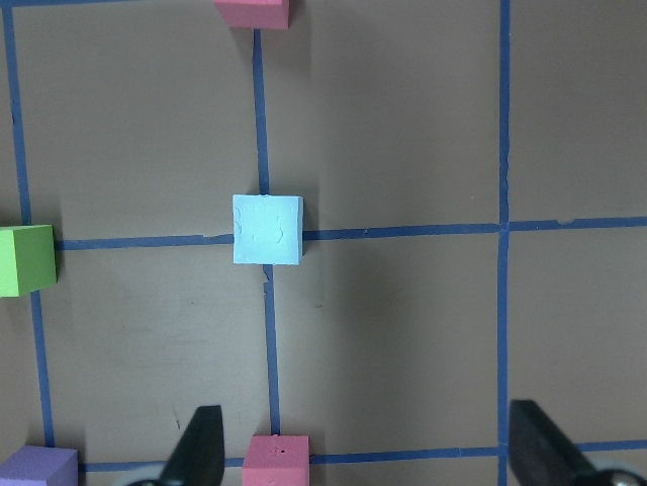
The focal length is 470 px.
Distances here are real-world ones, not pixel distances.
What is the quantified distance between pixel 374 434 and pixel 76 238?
369 millimetres

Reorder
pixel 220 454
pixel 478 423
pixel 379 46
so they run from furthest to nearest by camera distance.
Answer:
pixel 478 423
pixel 379 46
pixel 220 454

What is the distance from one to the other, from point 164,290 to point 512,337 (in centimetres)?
36.2

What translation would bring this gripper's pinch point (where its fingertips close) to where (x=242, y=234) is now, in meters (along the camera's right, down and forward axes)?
(-0.087, -0.067, 0.254)

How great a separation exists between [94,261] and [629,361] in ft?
1.846

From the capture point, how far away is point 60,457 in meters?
0.483

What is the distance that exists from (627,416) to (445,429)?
194 millimetres

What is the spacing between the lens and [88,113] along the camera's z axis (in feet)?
1.514

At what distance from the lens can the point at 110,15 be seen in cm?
45.2

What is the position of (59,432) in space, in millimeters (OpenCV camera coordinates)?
(-283, 199, 496)

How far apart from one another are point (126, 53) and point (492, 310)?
0.446m

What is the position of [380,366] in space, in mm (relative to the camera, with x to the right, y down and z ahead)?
(57, 126, 489)

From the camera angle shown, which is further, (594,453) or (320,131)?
(594,453)

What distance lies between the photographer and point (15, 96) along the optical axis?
1.506 ft

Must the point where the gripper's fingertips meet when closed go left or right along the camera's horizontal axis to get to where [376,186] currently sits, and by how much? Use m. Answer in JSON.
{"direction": "right", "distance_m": 0.038}

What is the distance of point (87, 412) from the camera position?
19.42 inches

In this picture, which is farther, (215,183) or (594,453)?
(594,453)

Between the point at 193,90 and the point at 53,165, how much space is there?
0.524 ft

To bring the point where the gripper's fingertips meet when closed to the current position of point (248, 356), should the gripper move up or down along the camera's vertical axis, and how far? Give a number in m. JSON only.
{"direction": "down", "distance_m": 0.059}

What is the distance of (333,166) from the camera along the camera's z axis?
0.467 m

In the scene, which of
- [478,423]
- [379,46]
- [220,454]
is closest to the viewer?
[220,454]

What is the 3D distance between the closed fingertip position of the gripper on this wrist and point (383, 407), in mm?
355

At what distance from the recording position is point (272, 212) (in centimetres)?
41.3

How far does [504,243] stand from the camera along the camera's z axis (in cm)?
47.6

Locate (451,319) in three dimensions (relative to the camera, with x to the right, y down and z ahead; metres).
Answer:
(0.129, 0.077, 0.484)

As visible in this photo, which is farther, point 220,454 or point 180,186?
point 180,186

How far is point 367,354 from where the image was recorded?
0.488 meters
